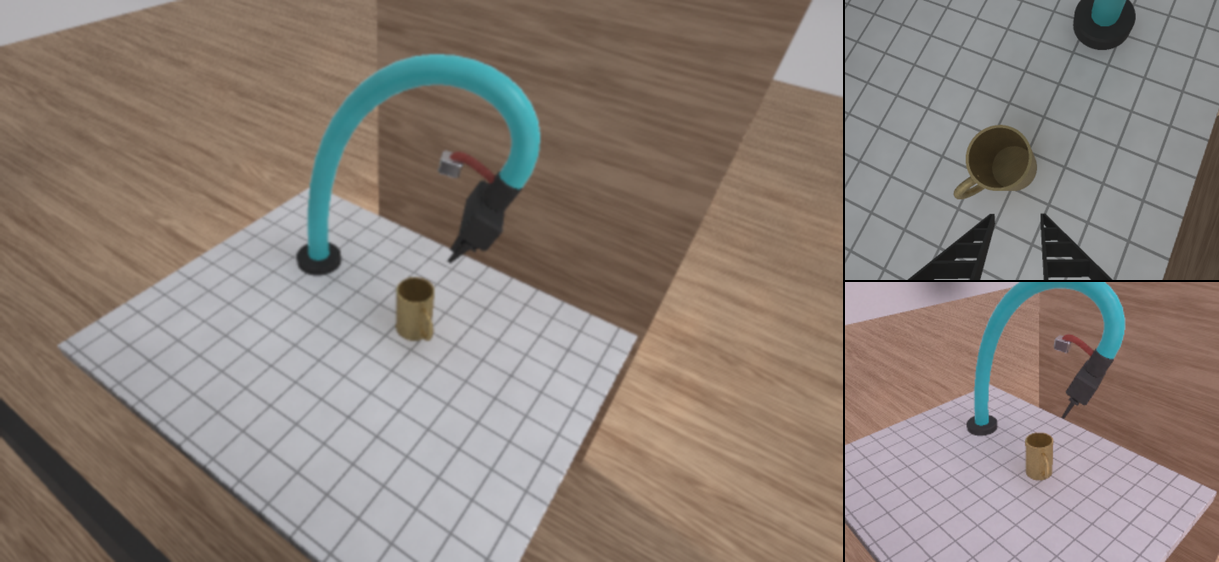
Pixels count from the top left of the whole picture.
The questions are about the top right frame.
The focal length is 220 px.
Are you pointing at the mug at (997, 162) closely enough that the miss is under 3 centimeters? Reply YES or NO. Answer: NO
